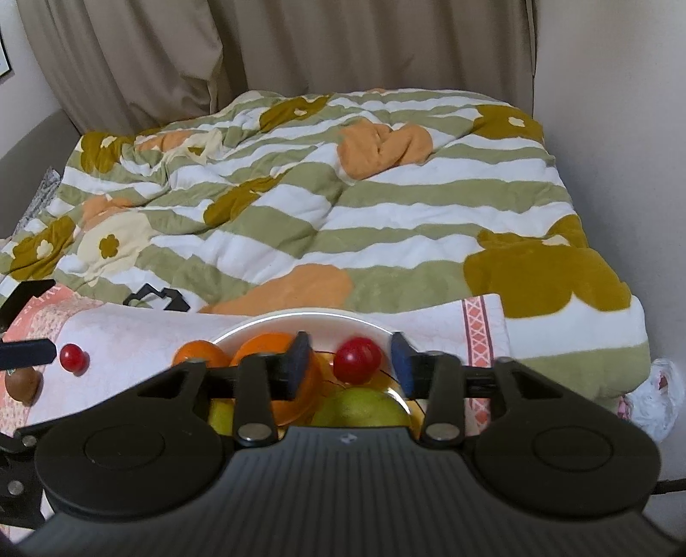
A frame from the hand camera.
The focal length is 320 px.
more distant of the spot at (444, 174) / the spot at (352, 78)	the spot at (352, 78)
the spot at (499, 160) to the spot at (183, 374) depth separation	52 cm
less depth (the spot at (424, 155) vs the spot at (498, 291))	the spot at (498, 291)
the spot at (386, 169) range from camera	67 cm
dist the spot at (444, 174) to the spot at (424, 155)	8 cm
